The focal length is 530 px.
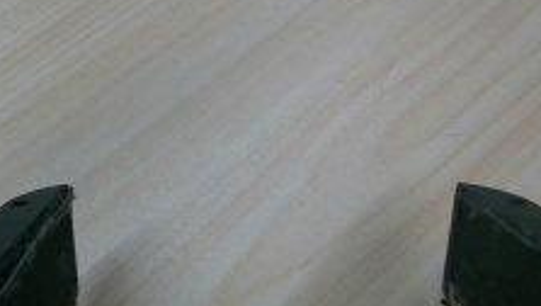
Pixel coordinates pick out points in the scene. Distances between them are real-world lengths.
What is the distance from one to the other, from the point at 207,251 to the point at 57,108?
0.174 feet

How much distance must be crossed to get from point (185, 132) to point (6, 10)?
2.51 inches

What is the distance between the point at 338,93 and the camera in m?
0.136

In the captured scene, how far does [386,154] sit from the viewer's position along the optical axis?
12.9cm

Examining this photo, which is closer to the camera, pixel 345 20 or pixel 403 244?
pixel 403 244

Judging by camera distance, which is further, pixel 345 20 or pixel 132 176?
pixel 345 20

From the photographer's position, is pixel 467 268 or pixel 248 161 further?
pixel 248 161

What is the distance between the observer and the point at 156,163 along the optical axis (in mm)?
123

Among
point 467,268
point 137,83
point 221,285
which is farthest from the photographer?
point 137,83

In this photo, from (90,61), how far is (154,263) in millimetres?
57

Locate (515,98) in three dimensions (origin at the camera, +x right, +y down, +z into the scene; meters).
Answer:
(0.062, -0.014, 0.140)

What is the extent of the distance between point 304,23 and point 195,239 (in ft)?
0.221

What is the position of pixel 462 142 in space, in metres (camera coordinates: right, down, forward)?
(0.046, -0.002, 0.133)

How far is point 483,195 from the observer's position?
0.090 metres

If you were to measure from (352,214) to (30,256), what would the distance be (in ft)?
0.238

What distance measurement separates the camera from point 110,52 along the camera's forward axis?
0.449 ft

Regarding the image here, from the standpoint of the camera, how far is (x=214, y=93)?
13.4 cm

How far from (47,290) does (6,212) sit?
1.4 cm

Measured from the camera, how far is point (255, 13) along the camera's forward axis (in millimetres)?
147

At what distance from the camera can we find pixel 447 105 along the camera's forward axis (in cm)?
13.8

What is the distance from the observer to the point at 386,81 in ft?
0.458

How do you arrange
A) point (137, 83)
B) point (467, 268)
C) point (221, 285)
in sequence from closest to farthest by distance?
point (467, 268) → point (221, 285) → point (137, 83)

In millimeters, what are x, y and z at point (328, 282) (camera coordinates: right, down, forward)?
(12, 28, 114)
